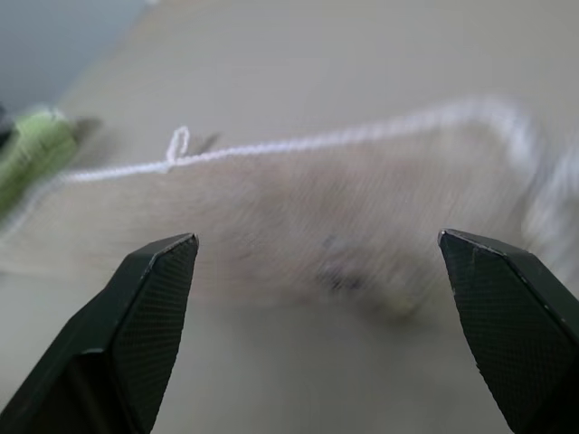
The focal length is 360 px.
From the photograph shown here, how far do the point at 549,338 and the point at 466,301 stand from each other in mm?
28

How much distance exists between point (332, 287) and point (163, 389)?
3.58 inches

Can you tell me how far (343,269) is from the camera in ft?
0.508

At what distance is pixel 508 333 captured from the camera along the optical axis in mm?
71

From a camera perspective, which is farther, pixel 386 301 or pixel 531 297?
pixel 386 301

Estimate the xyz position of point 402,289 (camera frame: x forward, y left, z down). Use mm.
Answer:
(135, -44, 28)

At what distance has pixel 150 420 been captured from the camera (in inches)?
2.67

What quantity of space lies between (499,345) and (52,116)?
562 mm

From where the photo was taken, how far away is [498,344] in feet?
0.243

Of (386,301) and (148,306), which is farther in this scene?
(386,301)

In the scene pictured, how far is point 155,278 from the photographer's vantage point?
0.072m

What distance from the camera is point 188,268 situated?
0.097m

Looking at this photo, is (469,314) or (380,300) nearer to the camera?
(469,314)

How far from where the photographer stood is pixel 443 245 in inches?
3.95

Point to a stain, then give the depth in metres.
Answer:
(343, 276), 0.153 metres

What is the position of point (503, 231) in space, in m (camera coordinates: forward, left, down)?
(0.130, -0.080, 0.006)

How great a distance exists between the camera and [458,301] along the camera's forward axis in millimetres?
93
